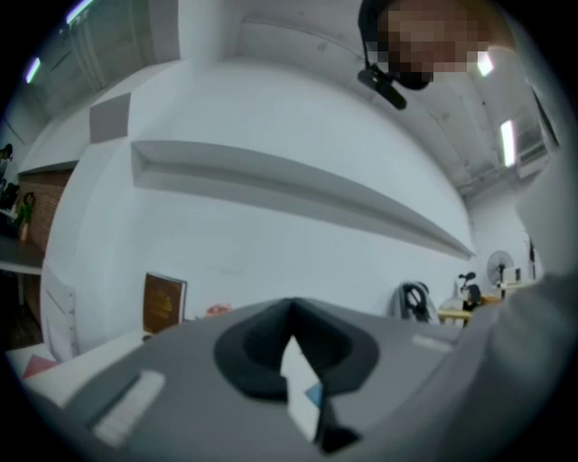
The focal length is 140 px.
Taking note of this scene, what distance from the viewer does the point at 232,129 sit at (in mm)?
462

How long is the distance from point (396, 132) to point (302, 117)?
1278mm

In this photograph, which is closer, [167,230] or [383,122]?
[167,230]

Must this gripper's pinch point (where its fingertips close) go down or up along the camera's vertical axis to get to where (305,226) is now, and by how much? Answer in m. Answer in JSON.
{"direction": "up", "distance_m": 0.074}

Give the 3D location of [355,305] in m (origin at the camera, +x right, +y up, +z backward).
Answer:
(0.315, -0.366, -0.578)

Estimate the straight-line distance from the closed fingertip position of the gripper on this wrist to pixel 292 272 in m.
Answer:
0.449

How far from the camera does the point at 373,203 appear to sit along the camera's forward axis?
27.61 inches

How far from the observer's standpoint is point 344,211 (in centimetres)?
70.6

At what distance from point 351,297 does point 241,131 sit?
0.891 metres

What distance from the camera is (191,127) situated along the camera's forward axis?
1.362 ft

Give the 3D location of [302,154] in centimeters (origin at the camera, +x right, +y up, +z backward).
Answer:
(4.7, 31.2, -51.6)

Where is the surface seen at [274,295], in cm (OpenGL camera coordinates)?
(-6.4, -25.4, -49.8)

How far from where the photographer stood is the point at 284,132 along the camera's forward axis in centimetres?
53.1

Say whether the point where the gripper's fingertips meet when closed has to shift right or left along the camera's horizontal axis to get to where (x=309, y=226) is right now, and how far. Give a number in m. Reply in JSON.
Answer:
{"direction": "right", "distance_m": 0.078}

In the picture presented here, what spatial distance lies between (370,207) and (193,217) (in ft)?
3.043

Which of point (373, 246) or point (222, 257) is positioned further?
point (373, 246)

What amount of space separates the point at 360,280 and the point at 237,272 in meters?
0.578

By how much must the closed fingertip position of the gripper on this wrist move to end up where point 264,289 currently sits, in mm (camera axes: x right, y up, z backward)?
(-109, -173, -385)

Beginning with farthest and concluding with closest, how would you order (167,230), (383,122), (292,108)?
(383,122)
(292,108)
(167,230)

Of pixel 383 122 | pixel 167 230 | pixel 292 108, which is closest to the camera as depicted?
pixel 167 230

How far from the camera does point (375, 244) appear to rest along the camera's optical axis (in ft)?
2.328

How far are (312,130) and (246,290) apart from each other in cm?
78.8

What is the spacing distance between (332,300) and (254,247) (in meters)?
0.413

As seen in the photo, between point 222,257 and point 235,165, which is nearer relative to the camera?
point 222,257

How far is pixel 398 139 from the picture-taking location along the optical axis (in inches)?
39.89

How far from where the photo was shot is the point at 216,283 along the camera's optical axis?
17.80 inches

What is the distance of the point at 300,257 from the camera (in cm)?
57.0
